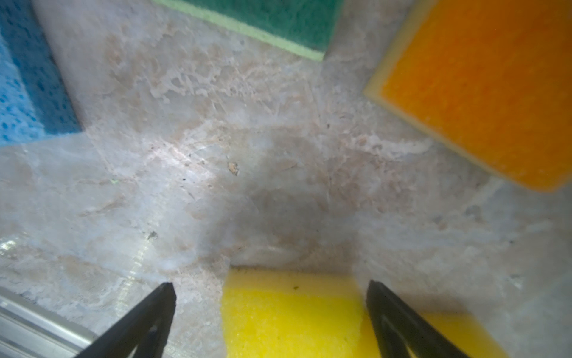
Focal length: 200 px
Question: If a depth cutoff kept only the closer of the pale yellow sponge at (x=293, y=315) and the green sponge at (x=295, y=25), would the pale yellow sponge at (x=293, y=315) be cut out?
Answer: yes

Question: If you index the photo as a matrix with rows counted from the top, does the green sponge at (x=295, y=25) sit in a later row than the pale yellow sponge at (x=293, y=315)?
Answer: no

